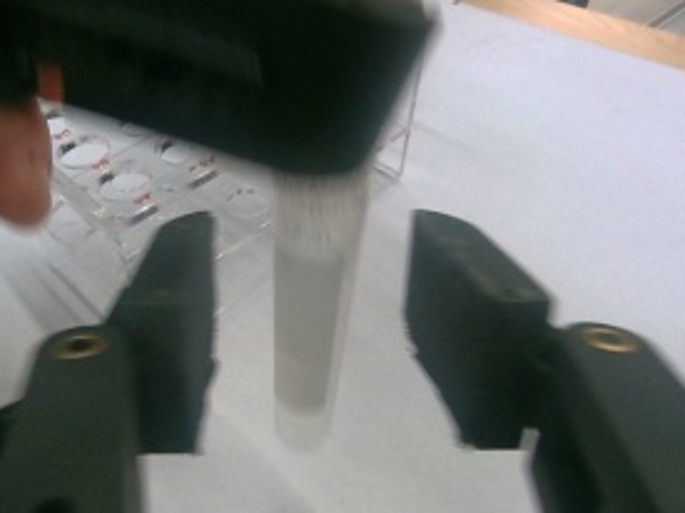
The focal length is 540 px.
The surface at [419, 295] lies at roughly 10 centimetres from the camera.
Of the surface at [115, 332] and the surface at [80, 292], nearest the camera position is the surface at [115, 332].
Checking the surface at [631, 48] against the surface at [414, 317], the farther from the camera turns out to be the surface at [631, 48].
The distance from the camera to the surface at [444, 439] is 19 centimetres.
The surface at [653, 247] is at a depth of 25 centimetres.
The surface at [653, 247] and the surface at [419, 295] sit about 19 centimetres from each other.
